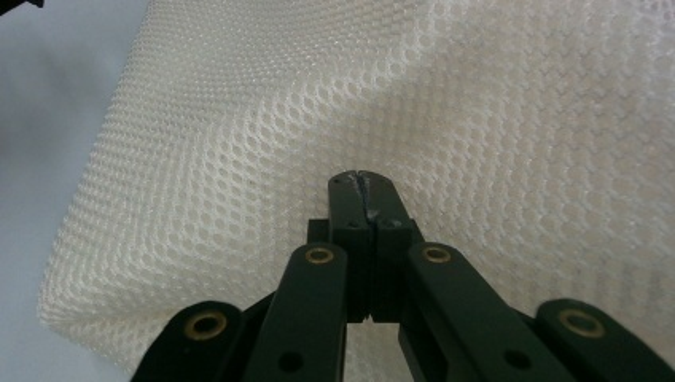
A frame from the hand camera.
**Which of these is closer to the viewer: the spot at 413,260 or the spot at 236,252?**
spot at 413,260

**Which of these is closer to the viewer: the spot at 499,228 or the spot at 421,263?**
spot at 421,263

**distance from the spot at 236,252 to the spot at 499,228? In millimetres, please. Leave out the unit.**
90

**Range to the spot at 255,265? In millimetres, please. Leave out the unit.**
124

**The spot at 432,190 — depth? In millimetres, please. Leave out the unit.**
124

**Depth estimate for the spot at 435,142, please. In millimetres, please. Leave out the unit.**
128

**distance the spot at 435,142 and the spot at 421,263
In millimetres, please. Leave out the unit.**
68

